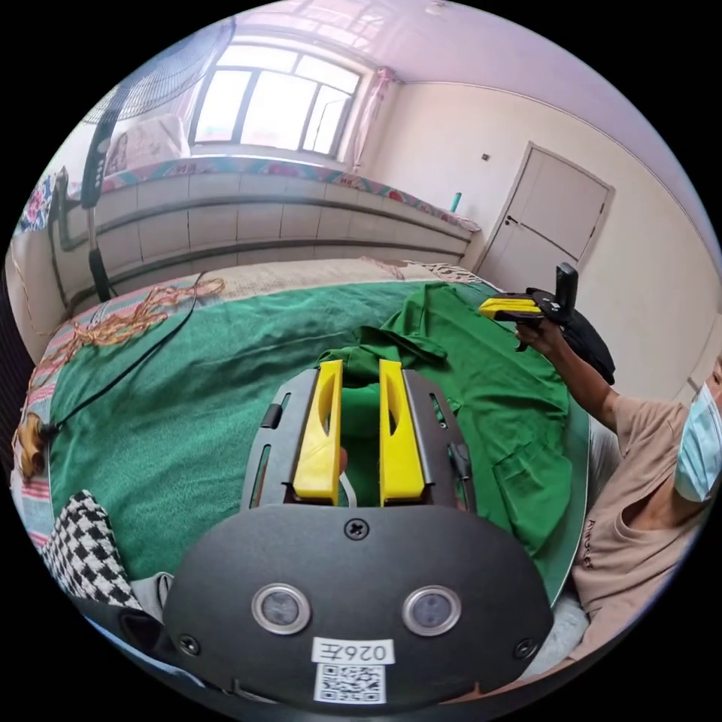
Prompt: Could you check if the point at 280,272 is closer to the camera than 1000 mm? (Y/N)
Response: Y.

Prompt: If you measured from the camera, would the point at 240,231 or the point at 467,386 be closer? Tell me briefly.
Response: The point at 467,386.

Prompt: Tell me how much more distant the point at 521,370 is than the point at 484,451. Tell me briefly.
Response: The gap is 305 mm.

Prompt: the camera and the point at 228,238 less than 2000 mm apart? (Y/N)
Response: Y.

